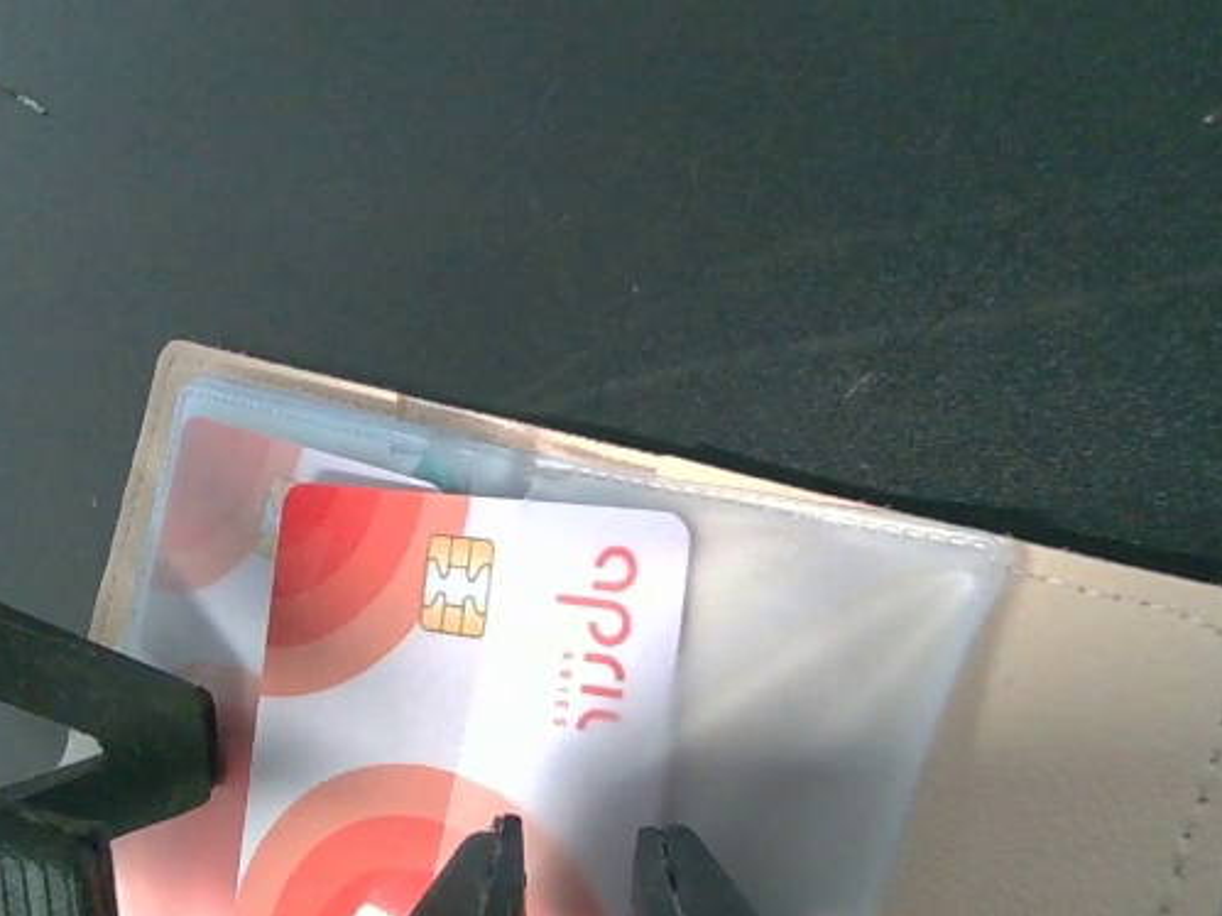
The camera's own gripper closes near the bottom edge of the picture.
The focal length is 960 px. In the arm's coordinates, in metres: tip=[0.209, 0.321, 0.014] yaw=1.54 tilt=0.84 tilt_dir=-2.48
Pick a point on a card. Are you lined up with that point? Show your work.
Card: pixel (473, 650)
Where the gripper would land if lowered vertically: (597, 878)
Error right in the image ≈ -0.014 m
Error up in the image ≈ 0.024 m
Image right, in the arm's axes = (cos(yaw), sin(yaw)) = (cos(1.54), sin(1.54)) = (0.031, 1.000)
Image up, in the arm's axes = (-sin(yaw), cos(yaw)) = (-1.000, 0.031)
Move = error right · image right + error up · image up = -0.014 · (0.031, 1.000) + 0.024 · (-1.000, 0.031) = (-0.024, -0.013) m
New position = tip + move = (0.209, 0.321) + (-0.024, -0.013) = (0.185, 0.308) m
Length of the move = √((-0.024)² + (-0.013)²) = 0.027 m
Lined up (within 0.02 m)? 0.027 ≥ 0.02, so no
